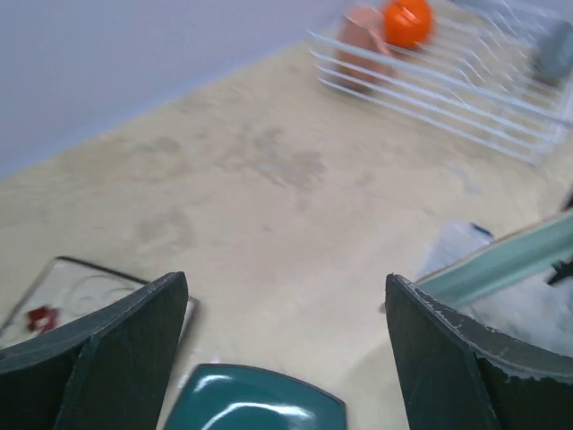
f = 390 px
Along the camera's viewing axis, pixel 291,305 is 0.473 meters out.
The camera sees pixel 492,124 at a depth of 0.601 meters.
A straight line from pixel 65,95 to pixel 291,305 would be 0.482 meters long.
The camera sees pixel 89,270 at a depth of 0.500 meters.
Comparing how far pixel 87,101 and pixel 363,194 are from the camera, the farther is pixel 87,101.
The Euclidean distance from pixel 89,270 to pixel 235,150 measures 0.271 meters.
